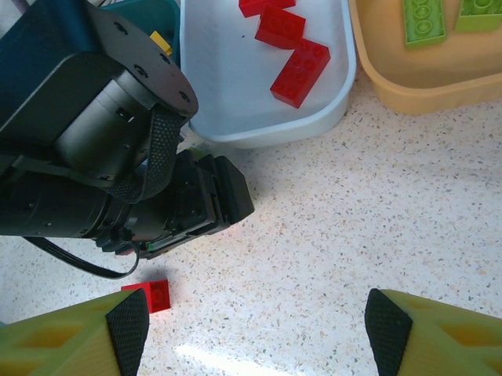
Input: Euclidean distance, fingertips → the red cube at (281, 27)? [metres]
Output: 0.313 m.
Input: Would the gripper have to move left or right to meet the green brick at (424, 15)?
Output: Right.
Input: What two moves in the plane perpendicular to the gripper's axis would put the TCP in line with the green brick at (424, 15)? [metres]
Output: Right by 0.158 m; up by 0.094 m.
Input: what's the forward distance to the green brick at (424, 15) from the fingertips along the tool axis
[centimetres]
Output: 25.9 cm.
